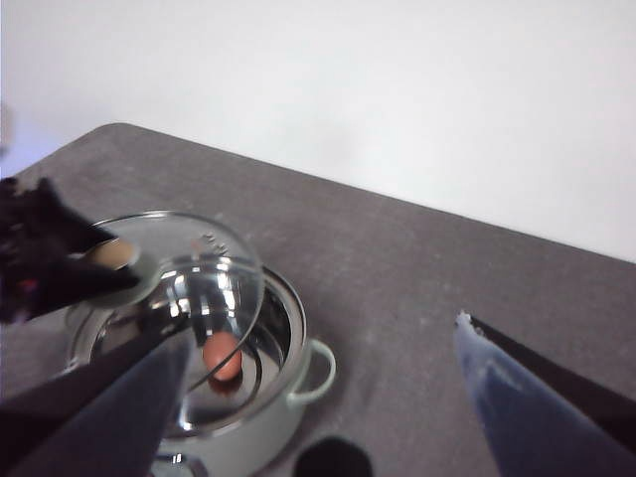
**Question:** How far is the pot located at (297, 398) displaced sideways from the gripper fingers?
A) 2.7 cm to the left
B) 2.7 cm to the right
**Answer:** A

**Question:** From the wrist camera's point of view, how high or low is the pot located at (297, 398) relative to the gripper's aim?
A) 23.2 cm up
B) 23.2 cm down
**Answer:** B

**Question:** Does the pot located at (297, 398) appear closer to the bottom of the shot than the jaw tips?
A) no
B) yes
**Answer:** B

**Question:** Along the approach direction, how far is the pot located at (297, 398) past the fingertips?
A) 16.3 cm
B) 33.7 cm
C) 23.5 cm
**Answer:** C

